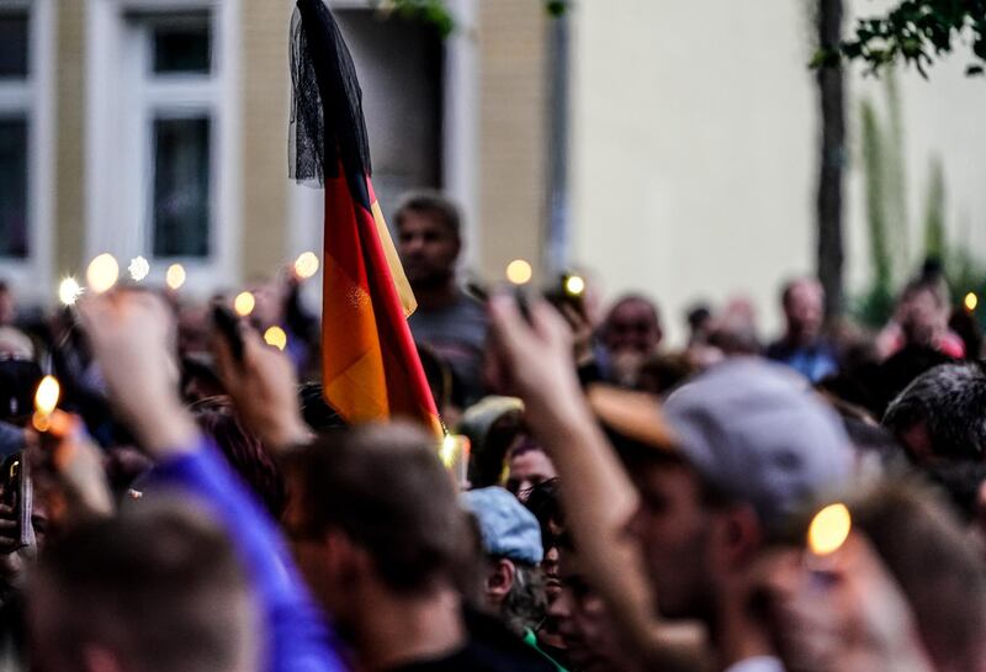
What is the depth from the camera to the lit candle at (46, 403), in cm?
606.7
